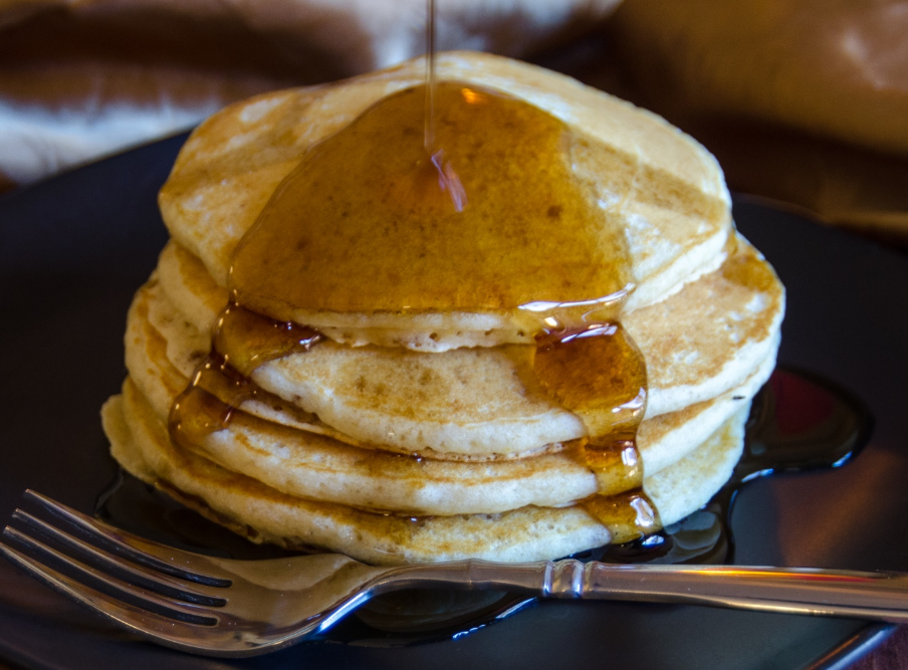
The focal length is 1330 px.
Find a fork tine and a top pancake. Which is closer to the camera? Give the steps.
Fork tine: at (120, 566), depth ≈ 24.2 cm
Top pancake: at (606, 158), depth ≈ 27.6 cm
Depths: 24.2 < 27.6
Closer to the camera: fork tine
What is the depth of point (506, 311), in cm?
24.3
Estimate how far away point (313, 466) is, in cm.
25.0
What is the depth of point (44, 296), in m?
0.321
